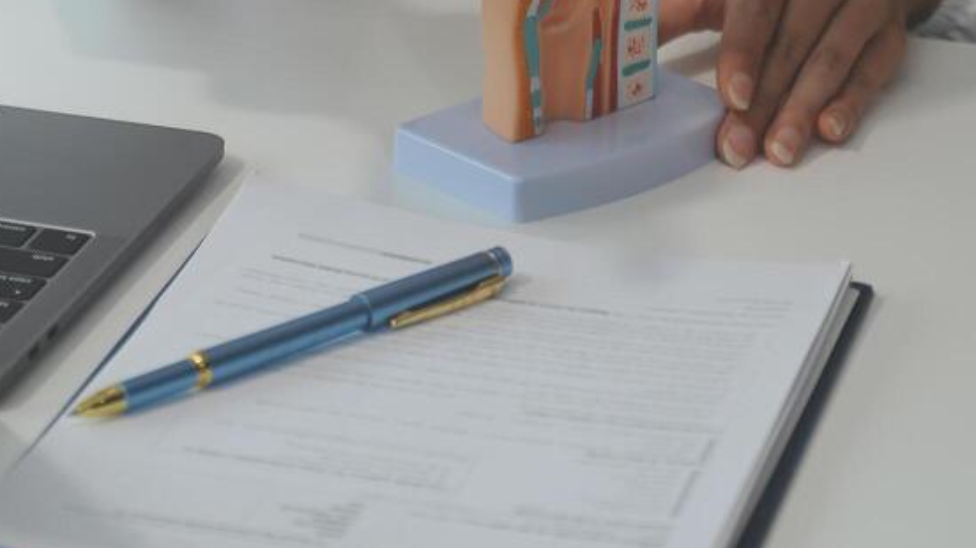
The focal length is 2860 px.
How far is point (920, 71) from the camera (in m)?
1.170
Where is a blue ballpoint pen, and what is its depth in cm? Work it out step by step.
Pixel: (312, 333)
Opposite edges: (75, 414), (510, 266)
Apparent size = √((510 - 75)² + (414 - 266)²) = 459 px
Physical size ≈ 14.5 cm
Distance = focal length · physical size / apparent size = 2860 · 14.5 / 459 = 90.3 cm
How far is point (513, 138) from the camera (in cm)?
104.1
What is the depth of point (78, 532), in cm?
80.7
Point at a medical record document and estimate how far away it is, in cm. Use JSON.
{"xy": [414, 467], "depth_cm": 84.4}
